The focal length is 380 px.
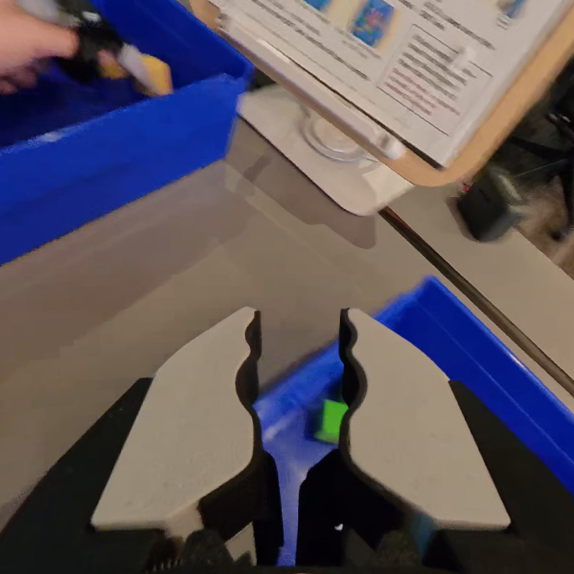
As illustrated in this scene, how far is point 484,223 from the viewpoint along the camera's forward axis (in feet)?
1.591

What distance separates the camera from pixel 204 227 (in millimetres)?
396

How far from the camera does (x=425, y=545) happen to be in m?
0.057

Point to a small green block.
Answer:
(330,420)

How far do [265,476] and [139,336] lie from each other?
0.497 ft

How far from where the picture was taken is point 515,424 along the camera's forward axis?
0.274m

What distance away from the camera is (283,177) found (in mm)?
470

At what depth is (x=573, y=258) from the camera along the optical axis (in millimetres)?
1803

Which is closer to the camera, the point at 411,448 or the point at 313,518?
the point at 411,448

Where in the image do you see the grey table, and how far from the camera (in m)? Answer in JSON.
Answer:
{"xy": [96, 303], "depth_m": 0.320}

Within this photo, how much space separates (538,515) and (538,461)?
1.3 cm

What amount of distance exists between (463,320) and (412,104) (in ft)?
0.670

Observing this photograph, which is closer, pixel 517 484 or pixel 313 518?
pixel 517 484

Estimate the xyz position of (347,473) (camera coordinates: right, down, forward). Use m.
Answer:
(0.012, 0.036, 0.068)

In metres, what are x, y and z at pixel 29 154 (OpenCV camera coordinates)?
(-0.163, -0.082, 0.265)

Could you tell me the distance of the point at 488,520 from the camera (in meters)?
0.057

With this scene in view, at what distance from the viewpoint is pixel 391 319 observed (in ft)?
0.942

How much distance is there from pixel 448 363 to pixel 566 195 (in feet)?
6.696
